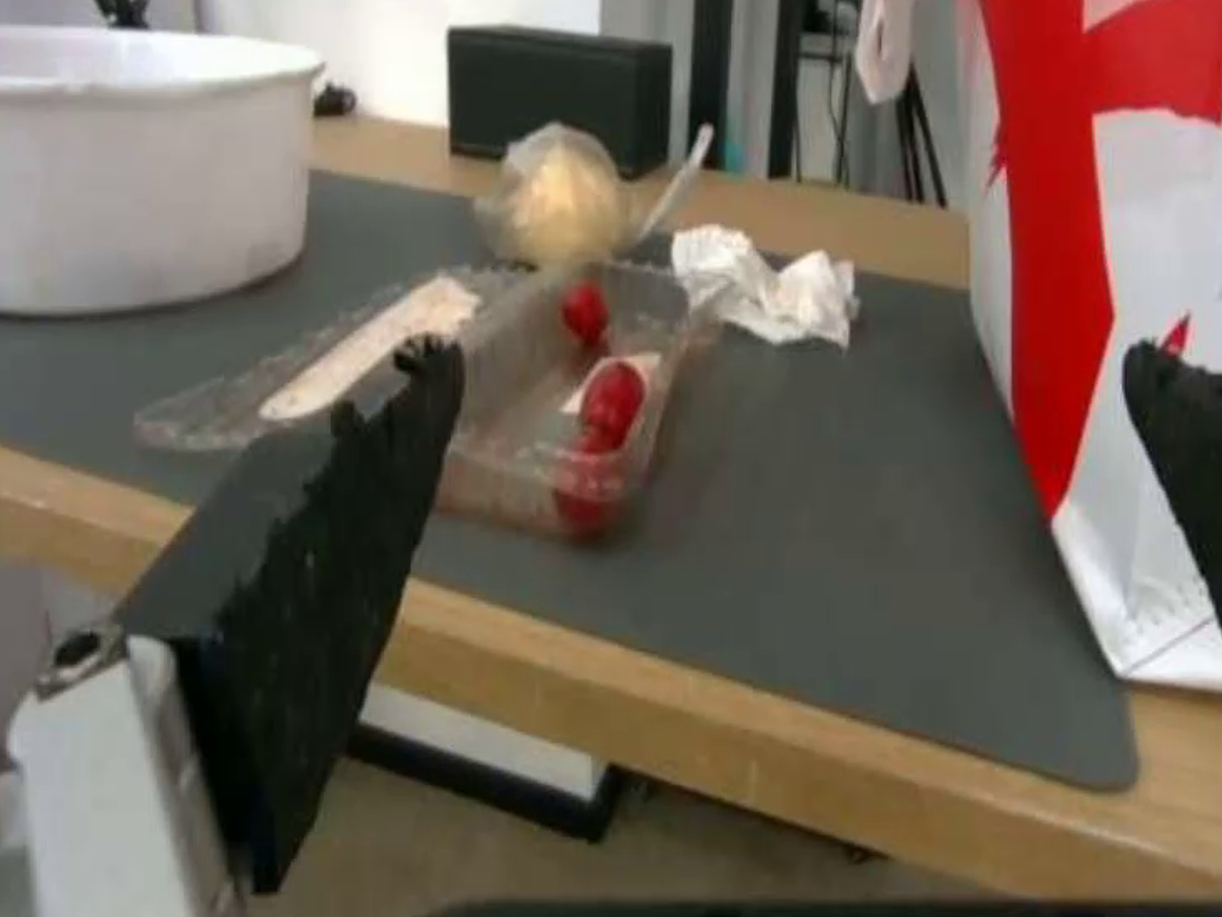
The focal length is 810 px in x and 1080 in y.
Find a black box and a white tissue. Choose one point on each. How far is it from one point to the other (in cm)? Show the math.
Black box: at (516, 81), depth: about 80.6 cm
White tissue: at (807, 301), depth: about 48.2 cm
Offset in the image plane: about 31.7 cm
Depth offset = 80.6 - 48.2 = 32.4 cm
Distance = sqrt(offset in the image plane^2 + depth offset^2) = sqrt(31.7^2 + 32.4^2) = 45.3 cm
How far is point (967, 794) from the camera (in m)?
0.229
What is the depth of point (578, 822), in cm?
117.7
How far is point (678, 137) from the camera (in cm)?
111.1
